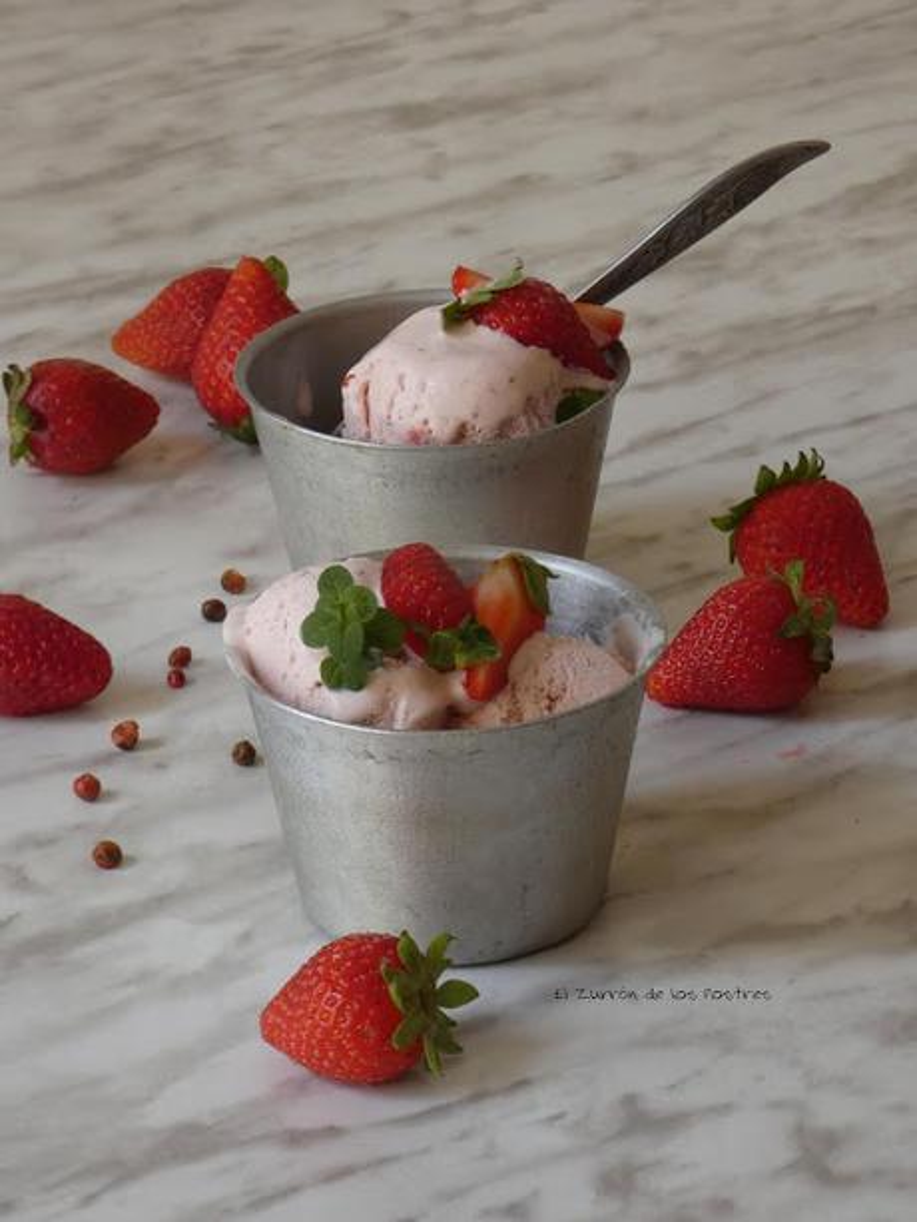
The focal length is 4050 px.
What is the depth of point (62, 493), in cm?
90.9
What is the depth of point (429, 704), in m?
0.713
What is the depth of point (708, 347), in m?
0.971
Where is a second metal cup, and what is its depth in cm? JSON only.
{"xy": [403, 473], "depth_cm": 80.9}
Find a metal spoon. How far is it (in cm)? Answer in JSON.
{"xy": [702, 216], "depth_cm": 87.3}
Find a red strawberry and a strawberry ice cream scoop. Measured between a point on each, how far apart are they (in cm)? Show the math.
Red strawberry: pixel (367, 1007), depth ~ 68.8 cm
Strawberry ice cream scoop: pixel (455, 385), depth ~ 81.0 cm
Difference across the image ~ 11.4 cm
Depth difference = 81.0 - 68.8 = 12.2 cm
Total distance = sqrt(difference across the image**2 + depth difference**2) = sqrt(11.4**2 + 12.2**2) = 16.7 cm
